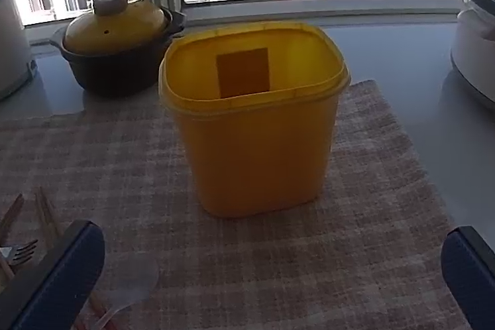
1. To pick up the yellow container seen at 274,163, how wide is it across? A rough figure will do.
The yellow container seen at 274,163: about 12 cm.
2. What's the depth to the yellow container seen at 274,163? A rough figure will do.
About 33 cm from the camera.
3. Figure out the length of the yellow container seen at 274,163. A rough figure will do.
I make the yellow container seen at 274,163 about 17 cm.
